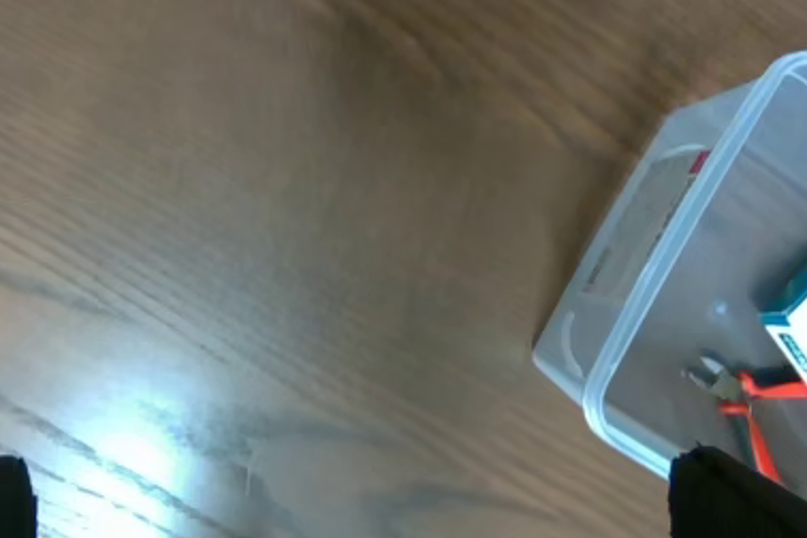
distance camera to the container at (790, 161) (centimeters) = 38.8
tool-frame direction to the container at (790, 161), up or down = down
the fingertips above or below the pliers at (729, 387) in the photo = below
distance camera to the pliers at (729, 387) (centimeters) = 38.8
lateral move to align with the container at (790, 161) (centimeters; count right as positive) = 23.4
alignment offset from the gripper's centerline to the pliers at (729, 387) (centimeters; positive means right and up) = (19.9, -17.5)
